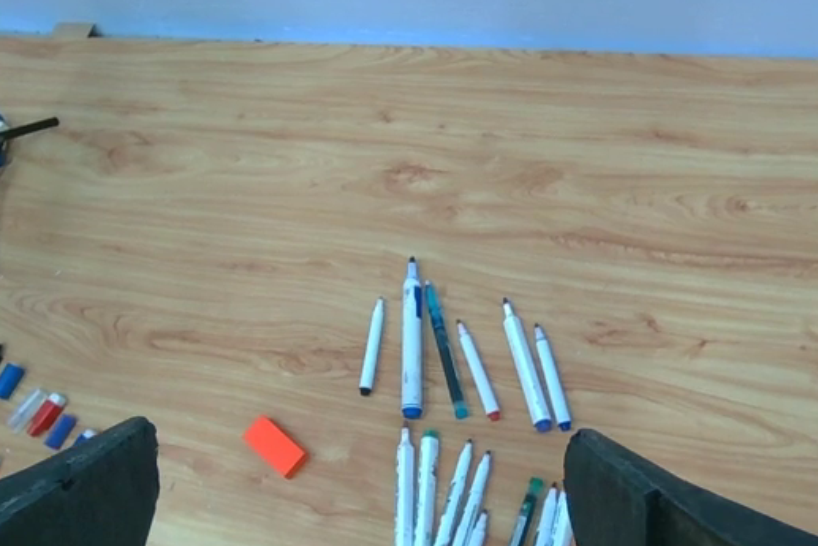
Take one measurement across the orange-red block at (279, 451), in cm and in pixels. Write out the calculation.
Actual size ≈ 5.2 cm
Edge pixels: (251, 425), (298, 468)
Size in pixels = √((298 - 251)² + (468 - 425)²) = 64 px
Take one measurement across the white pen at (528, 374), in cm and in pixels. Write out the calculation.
Actual size ≈ 10.9 cm
Edge pixels: (505, 299), (545, 431)
Size in pixels = √((545 - 505)² + (431 - 299)²) = 138 px
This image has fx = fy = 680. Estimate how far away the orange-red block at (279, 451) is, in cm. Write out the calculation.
Distance = focal length × actual size / size in pixels = 680 × 5.2 / 64 = 55.2 cm
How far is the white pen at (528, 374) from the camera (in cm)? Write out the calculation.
Distance = focal length × actual size / size in pixels = 680 × 10.9 / 138 = 53.7 cm
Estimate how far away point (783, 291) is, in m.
0.498
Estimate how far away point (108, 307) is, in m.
0.622
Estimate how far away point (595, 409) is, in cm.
49.5
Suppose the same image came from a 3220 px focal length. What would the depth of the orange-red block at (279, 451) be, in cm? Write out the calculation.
Distance = focal length × actual size / size in pixels = 3220 × 5.2 / 64 = 261.6 cm
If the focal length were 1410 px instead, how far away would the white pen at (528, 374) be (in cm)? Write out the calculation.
Distance = focal length × actual size / size in pixels = 1410 × 10.9 / 138 = 111.4 cm
